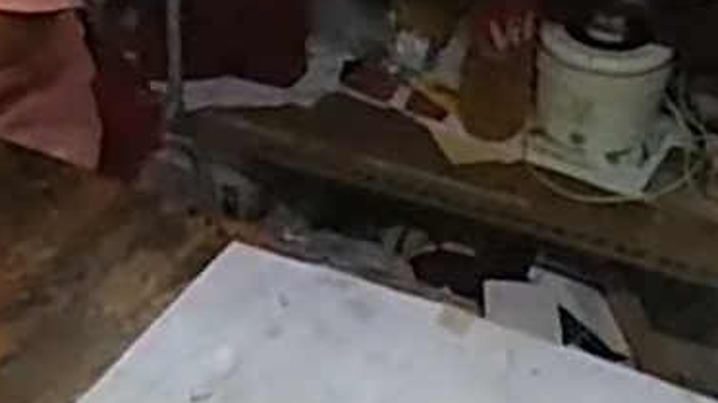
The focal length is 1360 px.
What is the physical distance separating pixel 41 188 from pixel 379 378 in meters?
0.317

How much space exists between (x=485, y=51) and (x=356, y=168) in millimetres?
234

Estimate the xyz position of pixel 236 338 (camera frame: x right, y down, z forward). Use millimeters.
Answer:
(-74, 82, 820)

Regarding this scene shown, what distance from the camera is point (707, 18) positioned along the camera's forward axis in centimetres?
190.5

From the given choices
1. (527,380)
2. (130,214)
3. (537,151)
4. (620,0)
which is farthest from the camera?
(620,0)

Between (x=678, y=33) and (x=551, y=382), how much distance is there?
1258 mm

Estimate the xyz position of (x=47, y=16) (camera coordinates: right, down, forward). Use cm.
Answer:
(-21.7, -12.9, 93.8)

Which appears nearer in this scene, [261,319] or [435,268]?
[261,319]

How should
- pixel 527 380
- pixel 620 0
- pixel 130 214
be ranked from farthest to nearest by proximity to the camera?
1. pixel 620 0
2. pixel 130 214
3. pixel 527 380

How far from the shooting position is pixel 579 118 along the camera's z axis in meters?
1.746

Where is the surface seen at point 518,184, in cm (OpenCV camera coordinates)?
(20.0, -2.2, 170.3)

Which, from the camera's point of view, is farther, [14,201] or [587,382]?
[14,201]

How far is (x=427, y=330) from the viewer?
832 mm

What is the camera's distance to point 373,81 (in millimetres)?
1945

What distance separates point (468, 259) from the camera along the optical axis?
1888mm

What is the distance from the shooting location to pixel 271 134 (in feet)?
5.991

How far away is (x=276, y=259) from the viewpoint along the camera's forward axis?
0.892m

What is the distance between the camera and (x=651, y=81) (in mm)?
1733

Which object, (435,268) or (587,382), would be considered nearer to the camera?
(587,382)

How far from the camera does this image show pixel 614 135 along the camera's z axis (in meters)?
1.744

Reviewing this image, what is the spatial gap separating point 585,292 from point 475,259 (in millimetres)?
156

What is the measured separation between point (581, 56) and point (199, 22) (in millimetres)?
508

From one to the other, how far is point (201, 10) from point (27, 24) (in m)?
0.892
